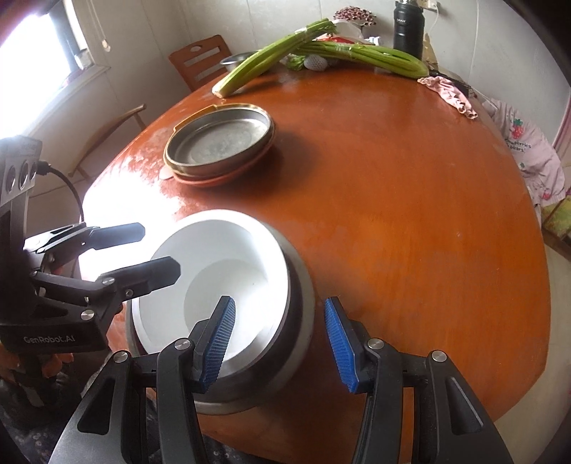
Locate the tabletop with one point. column 392, row 214
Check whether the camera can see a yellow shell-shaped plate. no
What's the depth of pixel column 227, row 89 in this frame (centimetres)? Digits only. 39.5
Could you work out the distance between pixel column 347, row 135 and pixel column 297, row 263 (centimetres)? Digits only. 23.5
